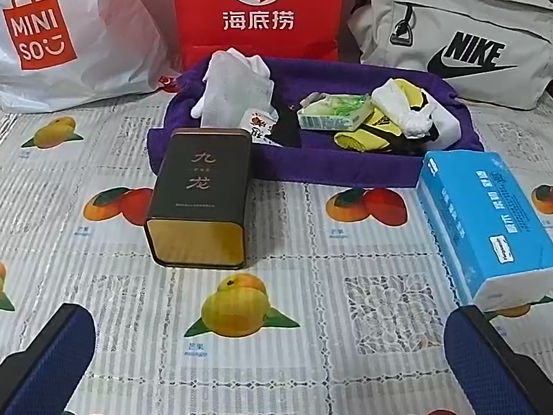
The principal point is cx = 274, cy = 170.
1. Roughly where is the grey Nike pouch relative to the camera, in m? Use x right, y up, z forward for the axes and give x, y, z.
(0.272, 0.217, 0.538)
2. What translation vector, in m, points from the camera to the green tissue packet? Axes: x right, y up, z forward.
(0.073, 0.083, 0.462)
